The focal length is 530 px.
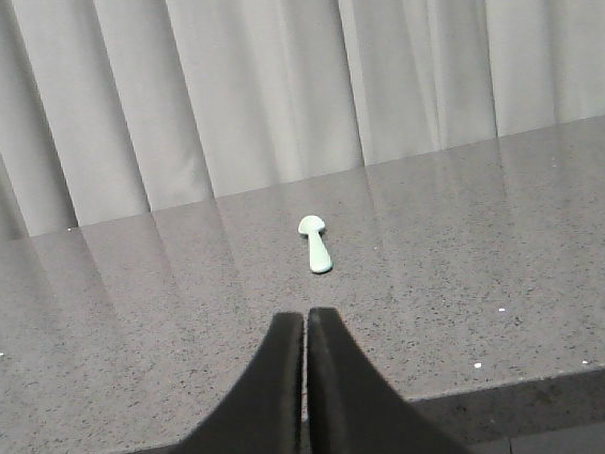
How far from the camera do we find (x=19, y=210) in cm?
100.3

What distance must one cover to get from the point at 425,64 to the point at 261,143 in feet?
1.019

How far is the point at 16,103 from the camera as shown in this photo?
3.046 feet

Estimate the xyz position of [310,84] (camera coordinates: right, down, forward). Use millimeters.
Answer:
(13, -240, 889)

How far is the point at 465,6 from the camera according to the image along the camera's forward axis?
2.806ft

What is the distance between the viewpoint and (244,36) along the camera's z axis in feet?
2.896

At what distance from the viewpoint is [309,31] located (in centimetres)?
86.2

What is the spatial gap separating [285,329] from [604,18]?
974mm

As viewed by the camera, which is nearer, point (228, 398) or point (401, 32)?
point (228, 398)

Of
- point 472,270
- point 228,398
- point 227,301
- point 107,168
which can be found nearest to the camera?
point 228,398

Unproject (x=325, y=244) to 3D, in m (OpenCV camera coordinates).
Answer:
(0.026, 0.020, 0.603)

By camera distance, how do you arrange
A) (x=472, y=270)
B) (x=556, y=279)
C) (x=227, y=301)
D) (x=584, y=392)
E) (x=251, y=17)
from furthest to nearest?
(x=251, y=17) > (x=227, y=301) > (x=472, y=270) > (x=556, y=279) > (x=584, y=392)

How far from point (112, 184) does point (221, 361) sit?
63.7 cm

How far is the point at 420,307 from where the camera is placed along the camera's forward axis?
420 millimetres

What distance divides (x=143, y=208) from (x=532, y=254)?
0.704 metres

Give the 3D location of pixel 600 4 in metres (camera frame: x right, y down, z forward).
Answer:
(0.483, -0.361, 0.859)

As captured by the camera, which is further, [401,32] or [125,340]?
[401,32]

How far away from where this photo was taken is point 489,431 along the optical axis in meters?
0.325

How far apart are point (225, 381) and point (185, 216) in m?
0.520

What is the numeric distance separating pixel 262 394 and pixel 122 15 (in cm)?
90.4

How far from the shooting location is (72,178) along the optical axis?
0.950m

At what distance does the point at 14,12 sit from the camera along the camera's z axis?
0.892m

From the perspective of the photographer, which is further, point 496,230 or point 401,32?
point 401,32
